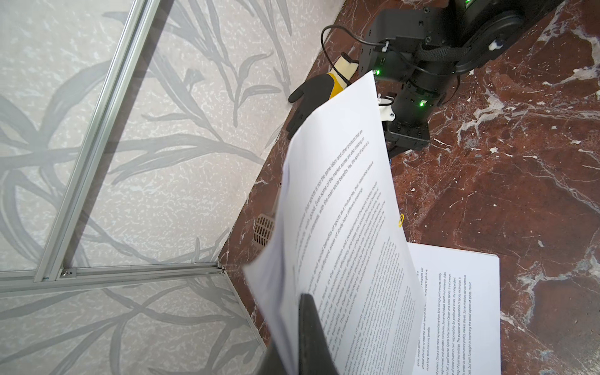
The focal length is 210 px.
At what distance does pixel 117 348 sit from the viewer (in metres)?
0.431

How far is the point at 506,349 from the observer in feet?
0.932

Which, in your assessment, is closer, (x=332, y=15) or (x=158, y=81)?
(x=158, y=81)

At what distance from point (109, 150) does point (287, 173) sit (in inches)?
20.67

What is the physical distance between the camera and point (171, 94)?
46.6cm

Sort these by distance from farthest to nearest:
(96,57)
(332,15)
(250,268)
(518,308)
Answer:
1. (332,15)
2. (96,57)
3. (518,308)
4. (250,268)

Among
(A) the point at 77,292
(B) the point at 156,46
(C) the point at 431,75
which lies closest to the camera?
(C) the point at 431,75

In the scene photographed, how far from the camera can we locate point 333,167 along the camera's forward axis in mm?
117

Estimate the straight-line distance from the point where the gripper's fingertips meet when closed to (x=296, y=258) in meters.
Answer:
0.024

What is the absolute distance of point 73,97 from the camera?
1.230ft

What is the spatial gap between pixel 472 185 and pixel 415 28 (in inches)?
9.80

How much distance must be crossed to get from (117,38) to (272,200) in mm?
449

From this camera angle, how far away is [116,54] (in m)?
0.367

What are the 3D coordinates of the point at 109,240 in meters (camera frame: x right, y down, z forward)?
(-0.458, 0.122, 0.507)

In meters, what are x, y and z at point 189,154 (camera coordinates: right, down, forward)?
(-0.284, -0.077, 0.545)

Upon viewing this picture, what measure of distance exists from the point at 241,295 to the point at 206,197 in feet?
0.942

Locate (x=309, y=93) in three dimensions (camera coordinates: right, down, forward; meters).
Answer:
(0.027, -0.233, 0.565)

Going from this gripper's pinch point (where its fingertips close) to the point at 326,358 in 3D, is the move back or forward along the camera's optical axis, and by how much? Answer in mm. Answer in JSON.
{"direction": "back", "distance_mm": 34}

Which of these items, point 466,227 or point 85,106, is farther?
point 85,106

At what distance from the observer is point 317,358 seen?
0.201ft

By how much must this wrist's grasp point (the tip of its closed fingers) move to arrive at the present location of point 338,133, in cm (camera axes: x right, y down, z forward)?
(2.2, -7.9, 2.6)

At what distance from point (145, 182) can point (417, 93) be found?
58.7 cm

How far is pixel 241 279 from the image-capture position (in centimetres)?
63.0

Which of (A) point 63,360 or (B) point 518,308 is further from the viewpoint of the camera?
(A) point 63,360

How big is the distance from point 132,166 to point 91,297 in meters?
0.299

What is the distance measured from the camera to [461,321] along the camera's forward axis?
1.039 feet

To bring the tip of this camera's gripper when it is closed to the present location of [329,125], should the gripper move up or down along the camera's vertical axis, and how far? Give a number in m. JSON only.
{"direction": "up", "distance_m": 0.082}
